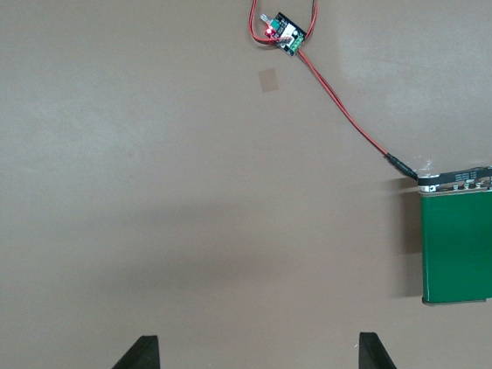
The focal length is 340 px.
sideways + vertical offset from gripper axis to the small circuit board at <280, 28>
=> It's 0.8 cm right and 28.7 cm up.
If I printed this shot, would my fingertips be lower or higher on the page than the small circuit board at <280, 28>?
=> The fingertips are lower in the shot.
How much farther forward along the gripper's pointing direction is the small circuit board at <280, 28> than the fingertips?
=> 31.9 cm along the approach axis.
